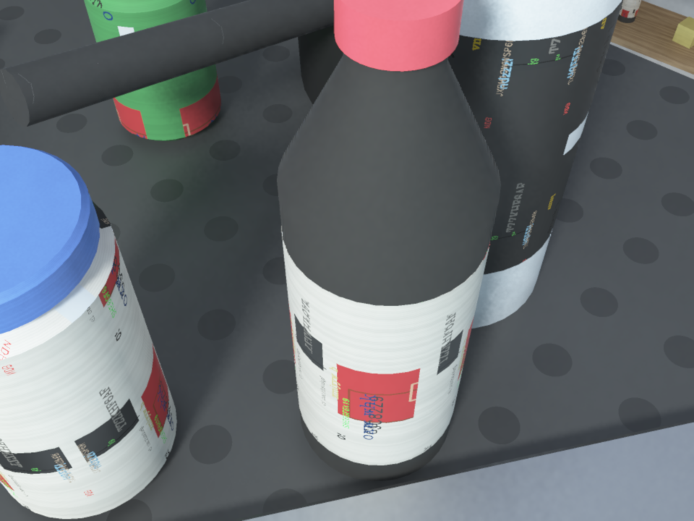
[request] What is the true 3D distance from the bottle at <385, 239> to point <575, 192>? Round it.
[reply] 24 centimeters
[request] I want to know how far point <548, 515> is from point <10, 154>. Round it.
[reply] 22 centimeters
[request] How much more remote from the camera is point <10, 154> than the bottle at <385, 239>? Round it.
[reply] 3 centimeters
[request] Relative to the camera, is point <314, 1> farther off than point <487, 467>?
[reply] yes
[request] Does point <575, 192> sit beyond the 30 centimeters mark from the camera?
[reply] yes
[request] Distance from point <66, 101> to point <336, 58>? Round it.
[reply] 16 centimeters
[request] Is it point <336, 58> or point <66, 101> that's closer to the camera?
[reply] point <66, 101>
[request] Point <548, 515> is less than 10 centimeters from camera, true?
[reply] no
